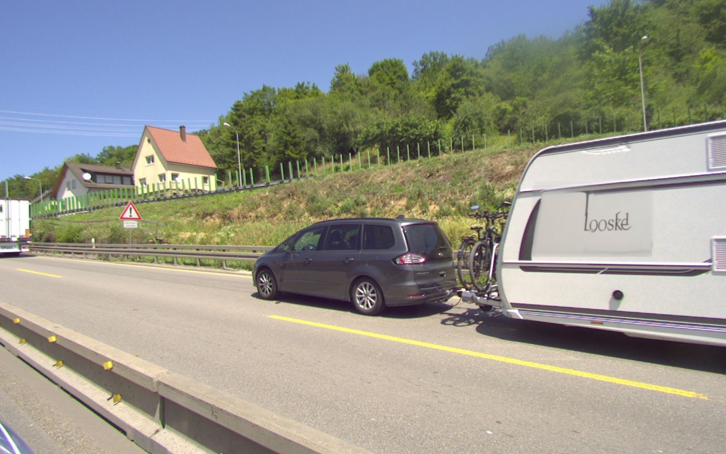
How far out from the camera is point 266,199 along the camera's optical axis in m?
27.6

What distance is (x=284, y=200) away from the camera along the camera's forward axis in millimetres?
26811

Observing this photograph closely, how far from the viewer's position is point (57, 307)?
9.02 m

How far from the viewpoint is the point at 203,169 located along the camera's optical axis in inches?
2316

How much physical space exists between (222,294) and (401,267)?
525 cm

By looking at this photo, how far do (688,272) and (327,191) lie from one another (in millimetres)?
21621

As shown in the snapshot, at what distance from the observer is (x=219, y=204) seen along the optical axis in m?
30.8

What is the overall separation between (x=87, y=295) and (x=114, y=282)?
2.82 meters

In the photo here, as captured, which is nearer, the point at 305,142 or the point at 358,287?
the point at 358,287

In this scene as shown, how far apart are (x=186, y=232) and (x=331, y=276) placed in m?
20.9

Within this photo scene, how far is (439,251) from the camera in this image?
21.8 feet

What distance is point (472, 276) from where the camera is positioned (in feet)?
20.9

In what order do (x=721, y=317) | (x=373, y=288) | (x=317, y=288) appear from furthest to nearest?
(x=317, y=288)
(x=373, y=288)
(x=721, y=317)

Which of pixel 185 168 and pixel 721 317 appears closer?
pixel 721 317

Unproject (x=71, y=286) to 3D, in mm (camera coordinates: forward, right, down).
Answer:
(12493, -8654, 1730)

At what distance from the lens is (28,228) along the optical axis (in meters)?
28.0

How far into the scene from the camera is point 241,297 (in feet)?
32.3

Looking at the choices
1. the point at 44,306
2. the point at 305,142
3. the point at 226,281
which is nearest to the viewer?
the point at 44,306

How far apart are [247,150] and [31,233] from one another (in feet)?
109

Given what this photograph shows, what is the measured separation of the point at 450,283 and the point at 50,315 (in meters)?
7.50

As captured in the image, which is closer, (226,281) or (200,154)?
(226,281)

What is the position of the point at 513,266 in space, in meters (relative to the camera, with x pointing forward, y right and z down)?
(7.03, 2.44, 0.62)

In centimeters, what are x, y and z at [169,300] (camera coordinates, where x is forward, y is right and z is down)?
(959, -437, 161)
